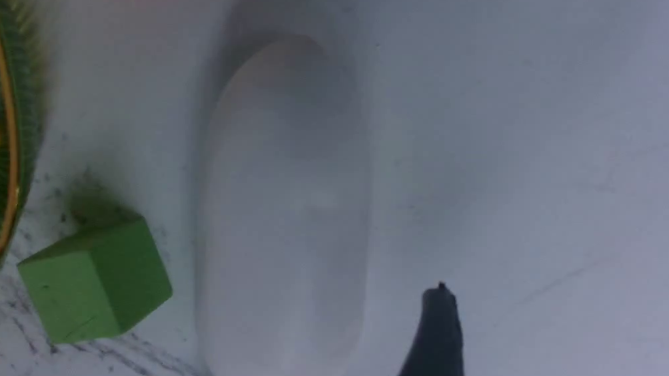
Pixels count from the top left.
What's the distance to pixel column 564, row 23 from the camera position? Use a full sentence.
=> The distance between the lens and pixel column 564, row 23 is 18 cm.
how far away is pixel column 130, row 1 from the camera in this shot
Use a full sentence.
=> Along the camera's viewing axis, pixel column 130, row 1 is 22 cm out.
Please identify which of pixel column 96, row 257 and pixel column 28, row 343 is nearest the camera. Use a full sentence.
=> Depth-wise, of pixel column 96, row 257 and pixel column 28, row 343, the nearer is pixel column 96, row 257.
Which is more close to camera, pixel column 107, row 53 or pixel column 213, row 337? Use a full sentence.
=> Of the two, pixel column 107, row 53 and pixel column 213, row 337, the one nearest the camera is pixel column 213, row 337.
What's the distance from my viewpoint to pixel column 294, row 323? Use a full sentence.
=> Seen from the camera, pixel column 294, row 323 lies at a depth of 19 cm.
